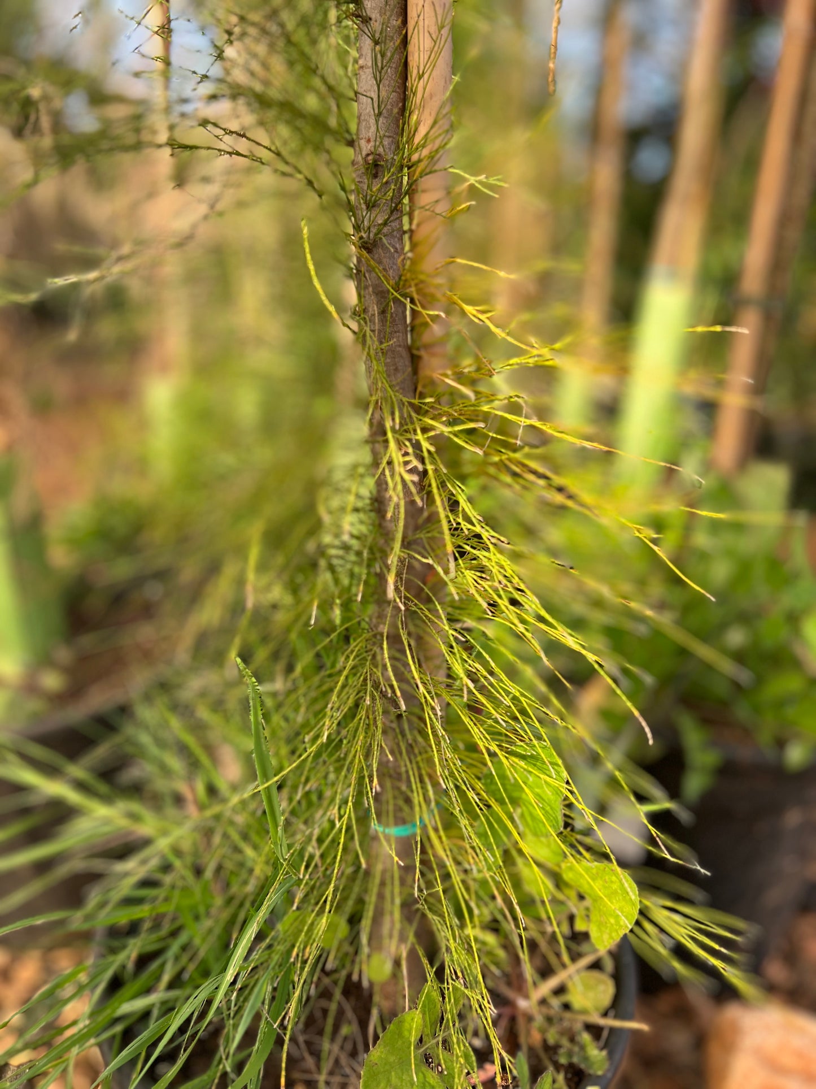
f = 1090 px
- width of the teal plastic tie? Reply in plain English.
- That'd be about 0.6 centimeters.
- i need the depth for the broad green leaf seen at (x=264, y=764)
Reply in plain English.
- Estimated at 57.4 centimeters.
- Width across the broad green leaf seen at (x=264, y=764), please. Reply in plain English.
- 0.8 centimeters wide.
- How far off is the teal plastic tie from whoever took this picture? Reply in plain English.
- Approximately 68.2 centimeters.
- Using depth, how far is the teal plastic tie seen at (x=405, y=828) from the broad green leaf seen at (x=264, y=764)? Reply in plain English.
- ~14.5 centimeters
